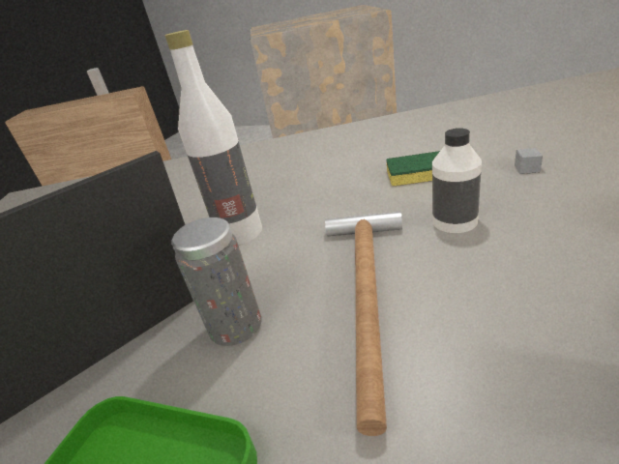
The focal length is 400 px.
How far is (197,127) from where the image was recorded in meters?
0.533

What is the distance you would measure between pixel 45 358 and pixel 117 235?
149mm

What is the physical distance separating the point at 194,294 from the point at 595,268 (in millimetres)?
447

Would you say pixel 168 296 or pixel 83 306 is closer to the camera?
pixel 83 306

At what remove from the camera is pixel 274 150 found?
0.957 metres

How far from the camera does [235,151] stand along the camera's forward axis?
57.2 centimetres

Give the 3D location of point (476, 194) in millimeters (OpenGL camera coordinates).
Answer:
(222, 49, -535)

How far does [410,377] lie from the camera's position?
1.254 feet

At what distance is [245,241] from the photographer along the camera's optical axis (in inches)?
24.89

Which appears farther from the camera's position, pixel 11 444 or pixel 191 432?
pixel 11 444

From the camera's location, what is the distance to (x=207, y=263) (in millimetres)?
389

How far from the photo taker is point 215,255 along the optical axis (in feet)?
1.287

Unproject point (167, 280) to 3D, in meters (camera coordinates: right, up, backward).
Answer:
(-0.172, -0.059, -0.490)

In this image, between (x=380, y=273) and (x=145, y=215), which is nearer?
(x=145, y=215)

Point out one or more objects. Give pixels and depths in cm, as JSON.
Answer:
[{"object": "cube", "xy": [528, 160], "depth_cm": 65.1}, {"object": "sponge", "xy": [411, 168], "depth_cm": 69.2}, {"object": "laptop", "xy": [85, 275], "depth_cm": 41.6}, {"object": "bottle", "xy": [213, 145], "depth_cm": 54.6}]

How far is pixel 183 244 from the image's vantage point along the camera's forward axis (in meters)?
0.390

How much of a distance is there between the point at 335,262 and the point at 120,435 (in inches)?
12.30

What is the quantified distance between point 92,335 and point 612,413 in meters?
0.503
